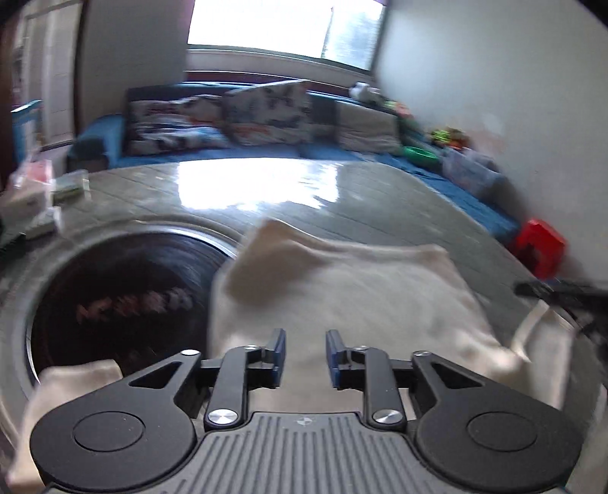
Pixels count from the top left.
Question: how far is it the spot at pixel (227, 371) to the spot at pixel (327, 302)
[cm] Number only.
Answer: 17.6

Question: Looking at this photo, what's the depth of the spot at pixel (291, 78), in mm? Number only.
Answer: 2246

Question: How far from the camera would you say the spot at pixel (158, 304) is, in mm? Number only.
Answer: 220

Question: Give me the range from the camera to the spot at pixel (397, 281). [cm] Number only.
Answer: 29.5

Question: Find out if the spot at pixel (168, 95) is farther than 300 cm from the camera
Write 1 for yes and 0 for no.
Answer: 0

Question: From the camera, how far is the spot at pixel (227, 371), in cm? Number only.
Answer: 8.3

